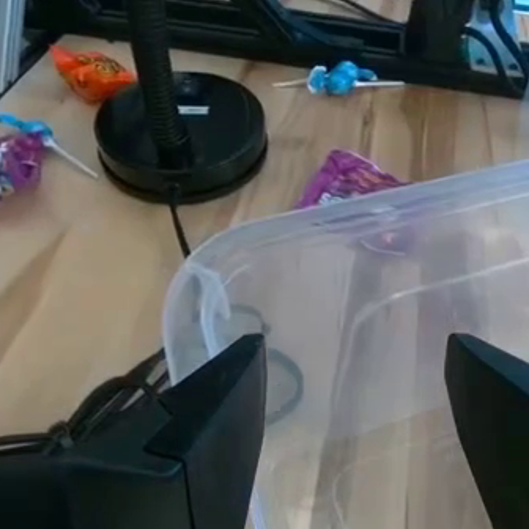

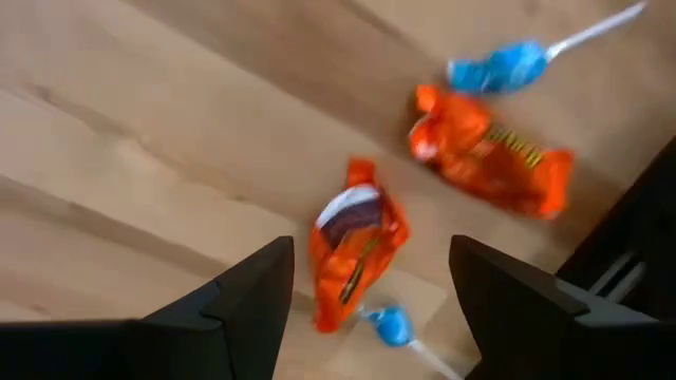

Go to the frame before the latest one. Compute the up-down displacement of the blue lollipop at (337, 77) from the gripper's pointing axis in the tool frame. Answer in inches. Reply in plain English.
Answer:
2.1 inches up.
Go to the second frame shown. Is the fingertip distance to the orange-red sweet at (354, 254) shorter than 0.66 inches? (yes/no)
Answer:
No
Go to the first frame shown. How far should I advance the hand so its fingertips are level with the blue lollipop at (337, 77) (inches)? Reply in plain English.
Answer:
Around 15.2 inches to go.
